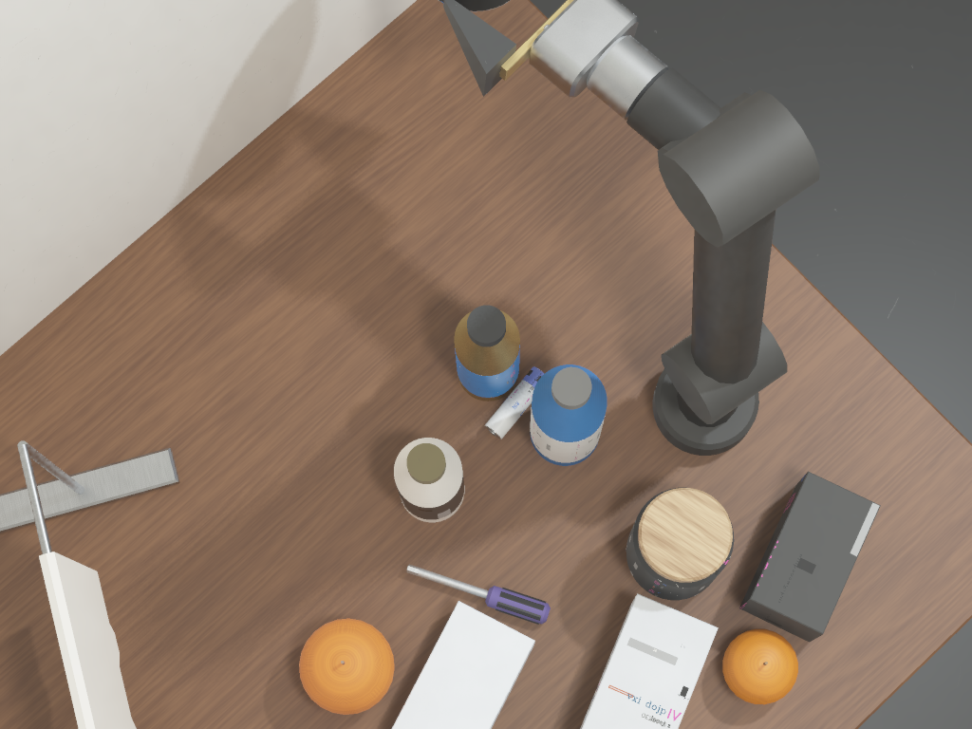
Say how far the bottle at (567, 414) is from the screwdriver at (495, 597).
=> 0.6 ft
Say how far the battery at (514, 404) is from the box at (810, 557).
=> 0.9 ft
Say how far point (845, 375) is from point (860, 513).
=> 0.5 ft
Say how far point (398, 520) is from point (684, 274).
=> 1.1 ft
